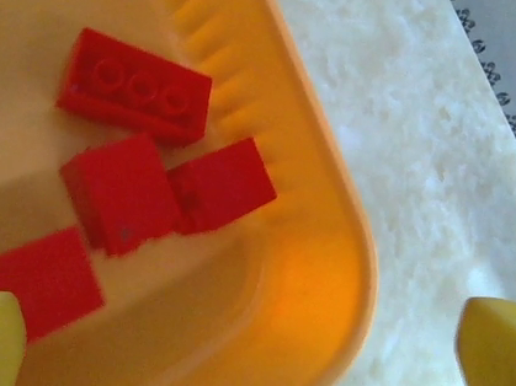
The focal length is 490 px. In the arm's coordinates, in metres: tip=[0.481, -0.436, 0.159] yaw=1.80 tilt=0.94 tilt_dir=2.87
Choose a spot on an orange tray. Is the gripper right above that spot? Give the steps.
Orange tray: at (342, 263)
Spot straight below the gripper: (88, 315)
Error right in the image ≈ 0.104 m
Error up in the image ≈ 0.022 m
Image right, in the arm's axes = (cos(yaw), sin(yaw)) = (cos(1.80), sin(1.80)) = (-0.227, 0.974)
Image up, in the arm's axes = (-sin(yaw), cos(yaw)) = (-0.974, -0.227)
Move = error right × image right + error up × image up = 0.104 × (-0.227, 0.974) + 0.022 × (-0.974, -0.227) = (-0.045, 0.096) m
New position = tip + move = (0.481, -0.436) + (-0.045, 0.096) = (0.436, -0.340) m
Distance to move = √((-0.045)² + 0.096²) = 0.106 m
Lined up (within 0.02 m)? 0.106 ≥ 0.02, so no
